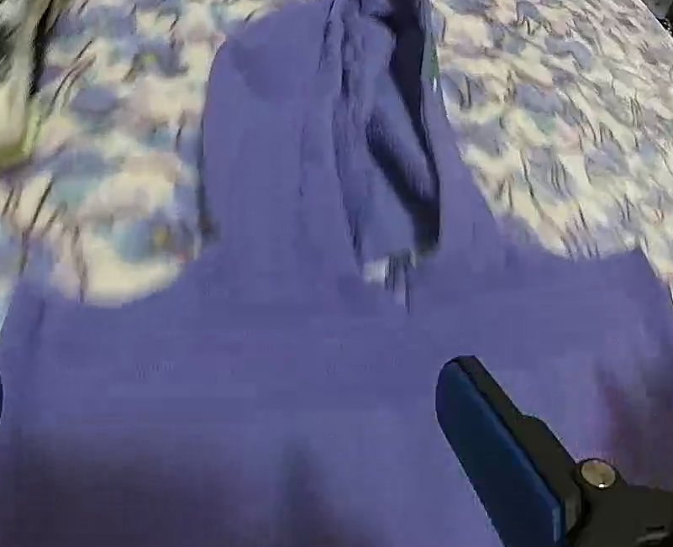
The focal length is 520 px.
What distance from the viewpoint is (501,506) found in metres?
0.087

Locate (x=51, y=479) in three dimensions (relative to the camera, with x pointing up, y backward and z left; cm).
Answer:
(-9.6, -19.2, 12.0)

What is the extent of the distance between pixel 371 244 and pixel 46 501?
218 mm

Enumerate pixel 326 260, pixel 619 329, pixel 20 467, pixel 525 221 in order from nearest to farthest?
pixel 20 467 < pixel 326 260 < pixel 619 329 < pixel 525 221

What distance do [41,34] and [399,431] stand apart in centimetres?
40.4

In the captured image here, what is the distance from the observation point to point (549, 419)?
0.275 m

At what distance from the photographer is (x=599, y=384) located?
0.299 m

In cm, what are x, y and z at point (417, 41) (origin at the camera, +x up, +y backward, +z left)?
(16.6, -35.3, -6.6)

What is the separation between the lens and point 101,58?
349mm

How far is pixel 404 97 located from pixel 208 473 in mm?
274

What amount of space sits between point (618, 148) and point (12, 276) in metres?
0.550

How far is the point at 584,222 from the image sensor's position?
0.406 metres

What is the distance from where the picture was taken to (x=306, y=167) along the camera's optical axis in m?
0.322

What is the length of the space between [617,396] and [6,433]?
0.351 m

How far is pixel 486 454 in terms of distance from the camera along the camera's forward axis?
0.095 m

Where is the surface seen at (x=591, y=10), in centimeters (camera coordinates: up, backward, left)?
(35.8, -62.7, -39.9)

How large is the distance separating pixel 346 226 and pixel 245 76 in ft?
0.427

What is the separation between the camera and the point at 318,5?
36.2cm

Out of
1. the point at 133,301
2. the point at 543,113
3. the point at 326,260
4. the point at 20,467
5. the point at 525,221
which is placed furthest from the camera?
the point at 543,113

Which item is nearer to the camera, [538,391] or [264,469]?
[264,469]

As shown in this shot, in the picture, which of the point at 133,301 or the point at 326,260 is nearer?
the point at 133,301

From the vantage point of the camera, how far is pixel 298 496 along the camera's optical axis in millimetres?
223

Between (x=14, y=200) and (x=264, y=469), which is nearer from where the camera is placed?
(x=264, y=469)
